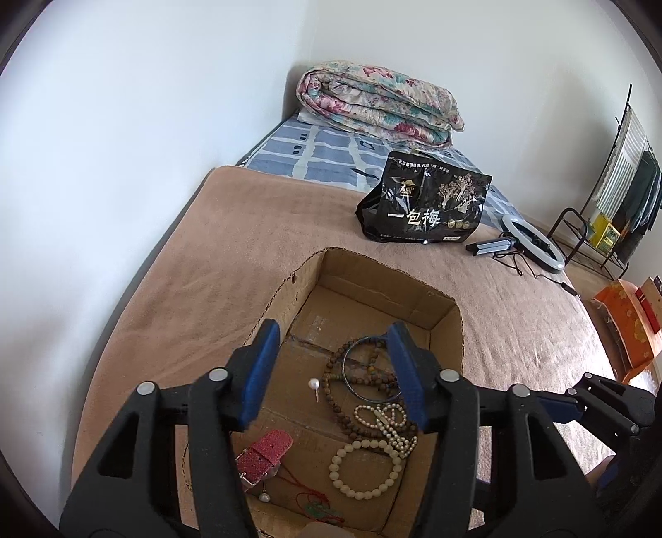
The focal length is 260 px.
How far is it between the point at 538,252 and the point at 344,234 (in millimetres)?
523

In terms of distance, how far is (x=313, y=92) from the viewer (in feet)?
2.78

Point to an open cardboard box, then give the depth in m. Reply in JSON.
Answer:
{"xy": [373, 265], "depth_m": 0.271}

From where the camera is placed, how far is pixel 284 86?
0.80 metres

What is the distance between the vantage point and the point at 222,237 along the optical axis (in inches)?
13.30

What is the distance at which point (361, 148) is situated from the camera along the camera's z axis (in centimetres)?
81.6

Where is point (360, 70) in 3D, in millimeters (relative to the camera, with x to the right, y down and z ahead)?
(114, -750, 795)

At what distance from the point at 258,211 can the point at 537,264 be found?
2.197 feet

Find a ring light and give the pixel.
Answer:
(533, 244)

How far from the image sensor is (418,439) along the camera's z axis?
0.18m

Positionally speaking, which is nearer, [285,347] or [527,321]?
[285,347]

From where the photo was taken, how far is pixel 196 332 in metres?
0.23

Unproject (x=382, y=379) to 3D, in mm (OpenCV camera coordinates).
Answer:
(49, 115, 226)

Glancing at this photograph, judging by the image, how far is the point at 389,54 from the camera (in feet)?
3.49

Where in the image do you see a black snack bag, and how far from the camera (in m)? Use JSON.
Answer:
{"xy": [426, 207], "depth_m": 0.397}

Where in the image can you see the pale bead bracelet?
[364,467]

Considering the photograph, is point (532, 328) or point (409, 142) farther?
point (409, 142)

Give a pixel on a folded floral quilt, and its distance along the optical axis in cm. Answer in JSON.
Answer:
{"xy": [381, 108], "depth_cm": 91.0}

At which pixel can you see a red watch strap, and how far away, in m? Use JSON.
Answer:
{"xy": [265, 452], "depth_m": 0.121}

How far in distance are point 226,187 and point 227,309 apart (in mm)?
254

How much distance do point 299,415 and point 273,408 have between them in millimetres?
23

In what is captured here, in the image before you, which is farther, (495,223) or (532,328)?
(495,223)

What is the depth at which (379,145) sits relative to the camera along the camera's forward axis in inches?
35.83
